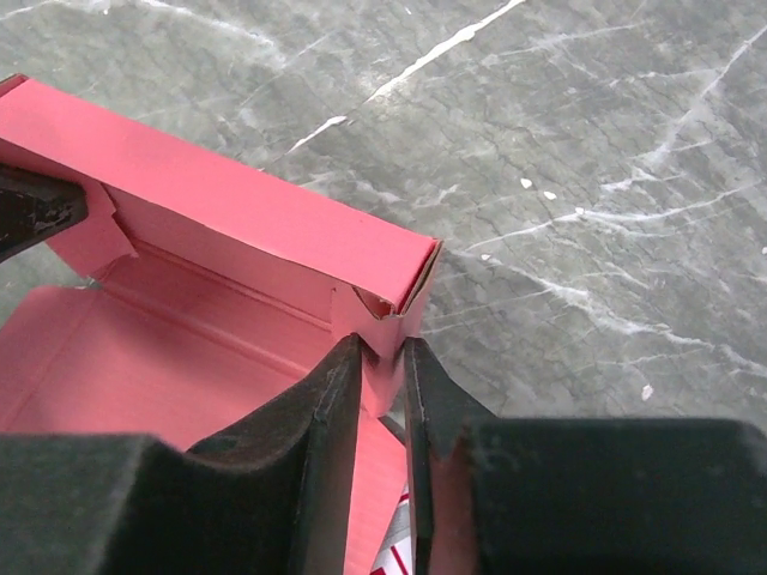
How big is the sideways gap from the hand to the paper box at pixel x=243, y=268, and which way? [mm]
50 millimetres to the left

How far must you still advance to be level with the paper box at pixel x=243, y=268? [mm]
around 38 millimetres

